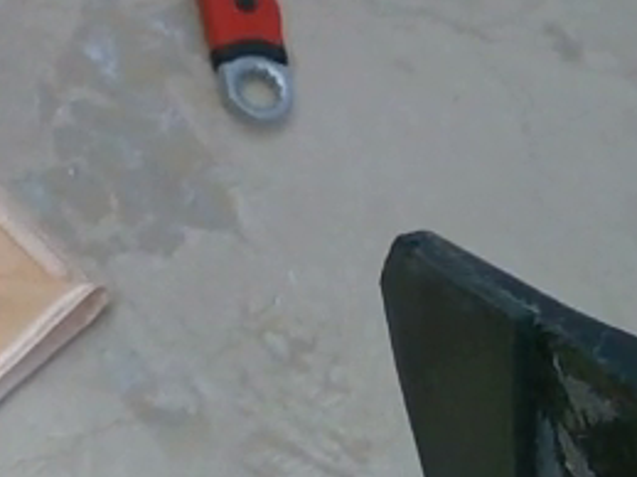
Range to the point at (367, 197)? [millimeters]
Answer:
467
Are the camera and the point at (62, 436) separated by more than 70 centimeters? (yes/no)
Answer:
no
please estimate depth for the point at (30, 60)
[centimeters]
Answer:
42.0
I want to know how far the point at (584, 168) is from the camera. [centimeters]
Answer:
52.4
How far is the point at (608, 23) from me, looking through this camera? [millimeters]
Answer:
568
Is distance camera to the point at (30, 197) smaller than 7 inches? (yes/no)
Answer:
no
